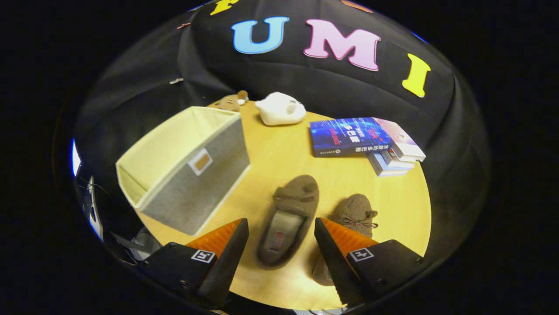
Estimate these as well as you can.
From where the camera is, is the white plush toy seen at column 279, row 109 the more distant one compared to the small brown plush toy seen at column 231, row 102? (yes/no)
No
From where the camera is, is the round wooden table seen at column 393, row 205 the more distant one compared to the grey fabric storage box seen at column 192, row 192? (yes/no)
Yes
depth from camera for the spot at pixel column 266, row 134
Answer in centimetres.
49.2 cm
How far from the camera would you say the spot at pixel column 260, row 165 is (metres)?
0.392 m
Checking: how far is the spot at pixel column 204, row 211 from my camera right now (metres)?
0.248 m
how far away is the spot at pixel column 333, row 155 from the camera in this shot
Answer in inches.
16.2 in
